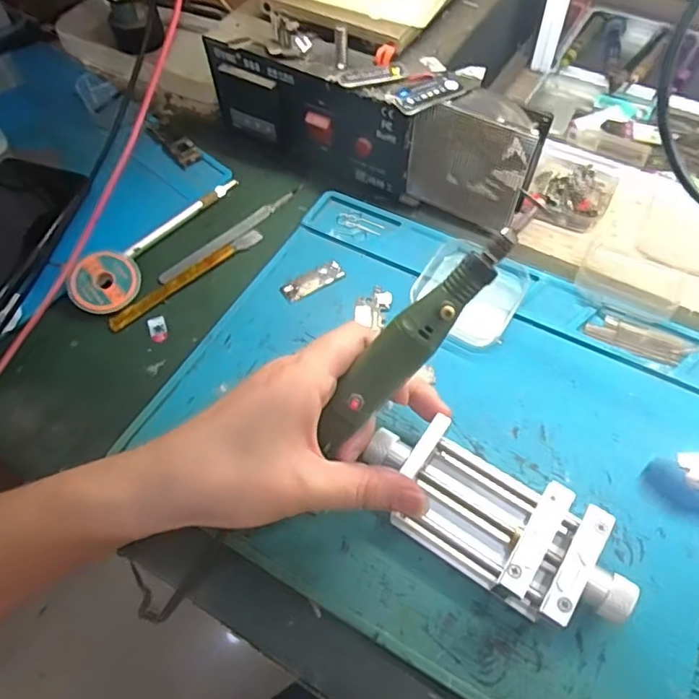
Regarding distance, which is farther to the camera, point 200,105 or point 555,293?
point 200,105

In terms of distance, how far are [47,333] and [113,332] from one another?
0.04m

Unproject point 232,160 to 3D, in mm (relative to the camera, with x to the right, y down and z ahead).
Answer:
(-92, -149, 440)

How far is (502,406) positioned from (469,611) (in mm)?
113

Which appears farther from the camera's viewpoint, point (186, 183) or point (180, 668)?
point (180, 668)

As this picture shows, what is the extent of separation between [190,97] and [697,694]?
540 millimetres

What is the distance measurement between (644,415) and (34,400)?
0.36m

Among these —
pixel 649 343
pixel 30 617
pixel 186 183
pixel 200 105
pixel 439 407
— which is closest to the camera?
pixel 439 407

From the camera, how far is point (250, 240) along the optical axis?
0.40m

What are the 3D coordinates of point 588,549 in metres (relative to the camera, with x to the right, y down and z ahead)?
(0.108, 0.091, 0.253)

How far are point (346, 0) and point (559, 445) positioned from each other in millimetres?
313

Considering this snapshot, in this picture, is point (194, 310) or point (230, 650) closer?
point (194, 310)

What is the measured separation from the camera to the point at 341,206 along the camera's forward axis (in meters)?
0.41

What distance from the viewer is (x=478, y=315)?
1.154ft

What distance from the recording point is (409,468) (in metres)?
0.28

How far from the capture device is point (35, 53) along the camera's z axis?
0.51m

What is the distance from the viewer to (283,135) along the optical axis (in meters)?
0.41

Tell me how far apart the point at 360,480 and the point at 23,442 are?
20.5cm

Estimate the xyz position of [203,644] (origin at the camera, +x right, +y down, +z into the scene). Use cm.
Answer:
(-25.2, 50.8, 96.1)

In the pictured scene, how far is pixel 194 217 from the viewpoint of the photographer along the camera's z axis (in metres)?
0.41

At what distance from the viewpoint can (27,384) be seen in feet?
1.14

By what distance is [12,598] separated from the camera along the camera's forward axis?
0.939ft

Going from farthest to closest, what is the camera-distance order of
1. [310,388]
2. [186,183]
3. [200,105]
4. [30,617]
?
[30,617] > [200,105] > [186,183] > [310,388]
